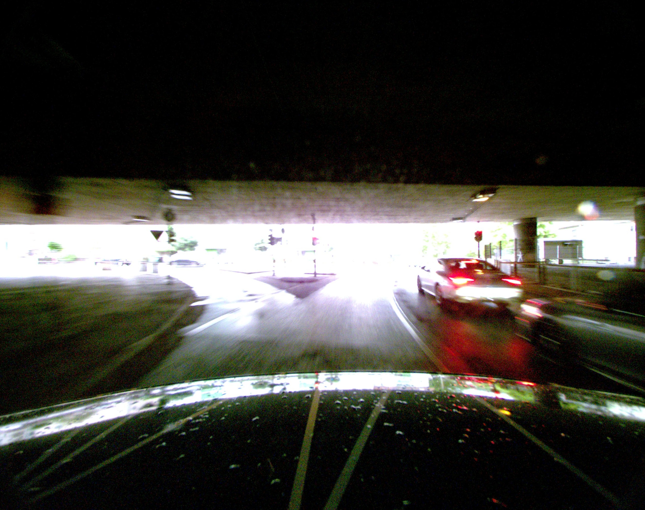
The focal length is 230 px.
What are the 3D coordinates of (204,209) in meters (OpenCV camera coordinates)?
(-6.78, -2.70, 12.86)

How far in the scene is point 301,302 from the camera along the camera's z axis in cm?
808

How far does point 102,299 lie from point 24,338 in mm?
4669

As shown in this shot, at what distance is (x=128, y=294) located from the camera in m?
9.59

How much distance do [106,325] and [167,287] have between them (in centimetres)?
727

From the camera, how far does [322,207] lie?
12878 mm

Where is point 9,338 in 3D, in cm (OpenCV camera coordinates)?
(-613, 158, 442)

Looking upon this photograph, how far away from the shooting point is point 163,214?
40.0 ft

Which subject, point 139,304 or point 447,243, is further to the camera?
point 447,243

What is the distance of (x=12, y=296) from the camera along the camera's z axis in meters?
9.17

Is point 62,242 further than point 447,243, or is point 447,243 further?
point 447,243

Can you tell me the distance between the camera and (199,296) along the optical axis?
964 cm

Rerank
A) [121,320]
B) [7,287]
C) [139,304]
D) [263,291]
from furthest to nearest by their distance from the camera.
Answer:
[7,287] → [263,291] → [139,304] → [121,320]

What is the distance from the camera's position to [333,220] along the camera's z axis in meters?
18.0

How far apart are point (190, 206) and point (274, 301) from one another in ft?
25.7

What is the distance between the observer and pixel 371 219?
17.9 m

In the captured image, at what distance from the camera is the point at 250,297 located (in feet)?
29.9

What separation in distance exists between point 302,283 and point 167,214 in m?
8.18

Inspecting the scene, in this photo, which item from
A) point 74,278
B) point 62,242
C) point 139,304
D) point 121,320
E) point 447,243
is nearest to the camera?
point 121,320

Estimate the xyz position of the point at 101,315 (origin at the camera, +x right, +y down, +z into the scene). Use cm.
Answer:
(-594, 155, 604)

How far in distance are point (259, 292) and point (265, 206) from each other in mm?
4961

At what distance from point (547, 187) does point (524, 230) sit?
12002 millimetres
